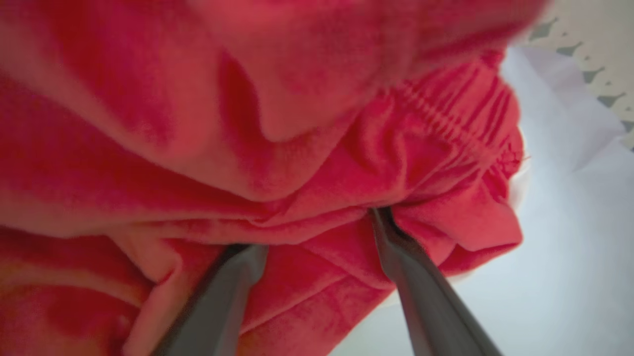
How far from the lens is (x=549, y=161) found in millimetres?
111

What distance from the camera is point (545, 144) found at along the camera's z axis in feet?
0.36

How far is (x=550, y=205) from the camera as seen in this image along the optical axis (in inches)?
4.56

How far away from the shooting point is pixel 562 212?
11.3cm

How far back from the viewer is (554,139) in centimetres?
10.8

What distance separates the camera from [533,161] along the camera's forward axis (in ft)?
0.38
